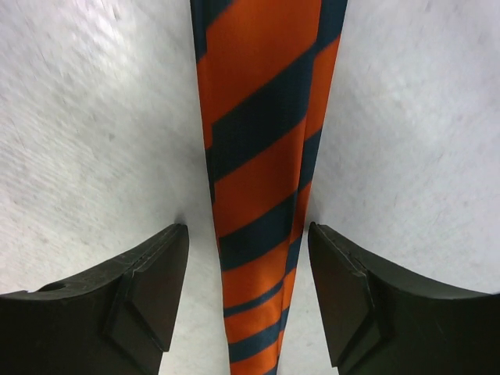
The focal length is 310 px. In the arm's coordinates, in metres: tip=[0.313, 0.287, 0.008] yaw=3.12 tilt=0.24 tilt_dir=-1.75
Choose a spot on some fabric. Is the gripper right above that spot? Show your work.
Fabric: pixel (266, 54)
Going straight down, the gripper lands at: (242, 225)
Gap right in the image ≈ 0.007 m
Gap up in the image ≈ 0.080 m
Image right, in the arm's axes = (cos(yaw), sin(yaw)) = (cos(3.12), sin(3.12)) = (-1.000, 0.022)
Image up, in the arm's axes = (-sin(yaw), cos(yaw)) = (-0.022, -1.000)
Move = gap right * image right + gap up * image up = 0.007 * (-1.000, 0.022) + 0.080 * (-0.022, -1.000) = (-0.009, -0.080) m
Goal = tip + move = (0.313, 0.287) + (-0.009, -0.080) = (0.304, 0.207) m
Length of the move = sqrt((-0.009)^2 + (-0.080)^2) = 0.081 m
Lined up (within 0.02 m)? 0.081 >= 0.02, so no
